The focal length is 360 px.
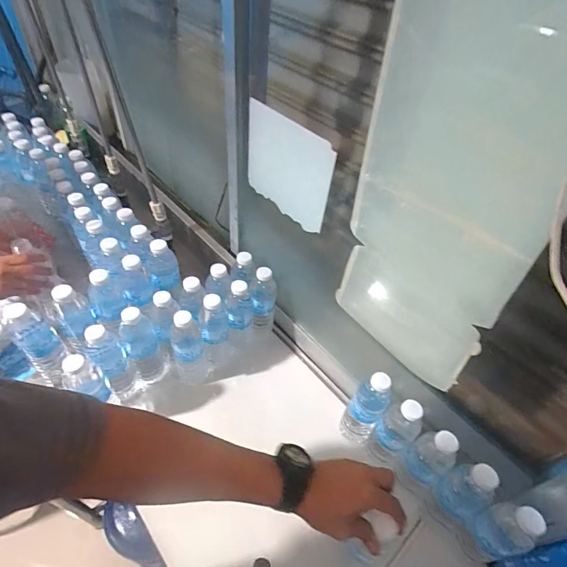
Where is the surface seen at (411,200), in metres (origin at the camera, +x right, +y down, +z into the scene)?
(0.165, -0.106, 0.458)

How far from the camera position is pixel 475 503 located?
53.5 cm

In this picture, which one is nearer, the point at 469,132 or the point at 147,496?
the point at 147,496

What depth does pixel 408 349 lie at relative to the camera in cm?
57.9

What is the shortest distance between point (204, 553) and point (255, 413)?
0.820 ft

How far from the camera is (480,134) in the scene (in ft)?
1.362

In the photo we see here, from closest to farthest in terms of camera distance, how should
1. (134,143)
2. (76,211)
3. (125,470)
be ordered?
1. (125,470)
2. (76,211)
3. (134,143)

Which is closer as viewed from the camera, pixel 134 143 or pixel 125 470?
pixel 125 470

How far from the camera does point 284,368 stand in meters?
0.797

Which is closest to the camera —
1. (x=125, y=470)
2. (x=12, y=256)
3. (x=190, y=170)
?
(x=125, y=470)

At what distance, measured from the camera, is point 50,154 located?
865mm

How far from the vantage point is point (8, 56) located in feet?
3.811

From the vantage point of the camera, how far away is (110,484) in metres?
0.353

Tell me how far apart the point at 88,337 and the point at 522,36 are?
2.298 feet

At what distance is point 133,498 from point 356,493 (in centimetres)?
24.7

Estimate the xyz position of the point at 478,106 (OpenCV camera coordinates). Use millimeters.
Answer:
(224, -204, 409)

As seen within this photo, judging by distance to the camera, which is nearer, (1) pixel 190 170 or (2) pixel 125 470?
(2) pixel 125 470

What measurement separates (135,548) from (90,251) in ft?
2.676

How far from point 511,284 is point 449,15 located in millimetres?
299

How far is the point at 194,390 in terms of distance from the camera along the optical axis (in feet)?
2.520

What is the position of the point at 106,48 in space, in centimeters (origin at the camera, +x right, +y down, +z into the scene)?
(-59.3, -79.0, 119.7)

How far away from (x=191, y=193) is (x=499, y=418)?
62.29 inches

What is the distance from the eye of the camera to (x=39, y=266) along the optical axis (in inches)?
26.83
